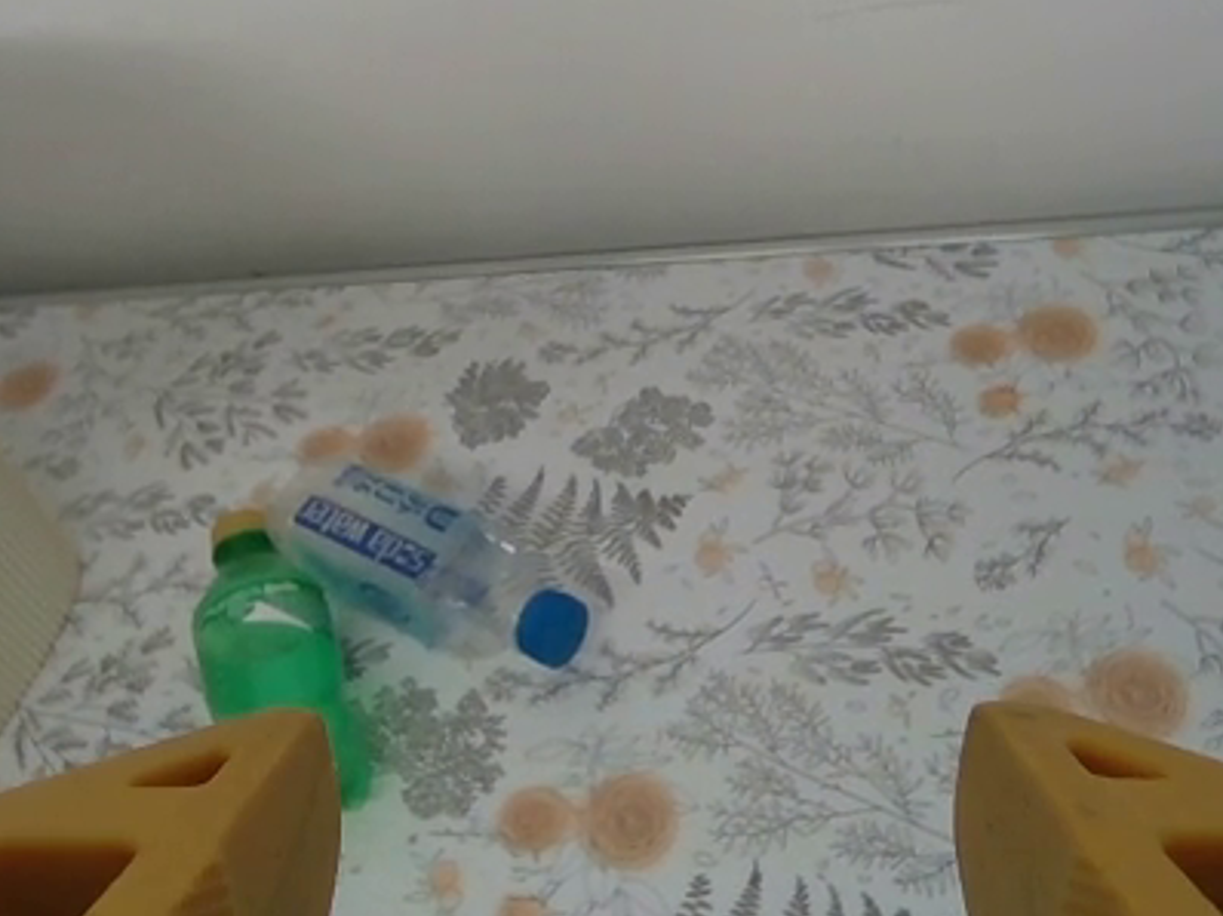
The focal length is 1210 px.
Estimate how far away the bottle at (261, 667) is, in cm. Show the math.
True size ≈ 5.9 cm
Endpoints: (205, 684), (338, 645)
Size in pixels = √((338 - 205)² + (684 - 645)²) = 139 px
Distance = focal length · true size / size in pixels = 1210 · 5.9 / 139 = 51.4 cm
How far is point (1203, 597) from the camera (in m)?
0.523
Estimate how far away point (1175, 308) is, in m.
0.631
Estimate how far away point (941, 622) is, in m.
0.536
